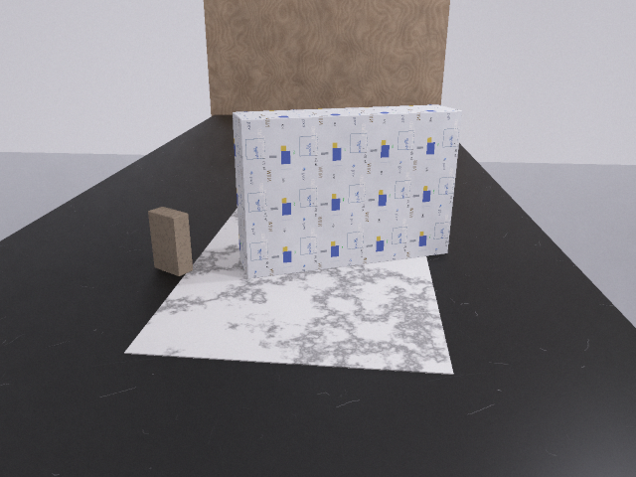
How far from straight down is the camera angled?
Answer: Approx. 69°
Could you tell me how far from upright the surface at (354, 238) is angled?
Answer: Approx. 0°
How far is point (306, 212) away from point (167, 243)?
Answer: Approx. 16 cm
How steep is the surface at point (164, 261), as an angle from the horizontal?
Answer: Approx. 90°
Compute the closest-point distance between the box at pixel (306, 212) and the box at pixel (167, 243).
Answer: Approx. 6 cm
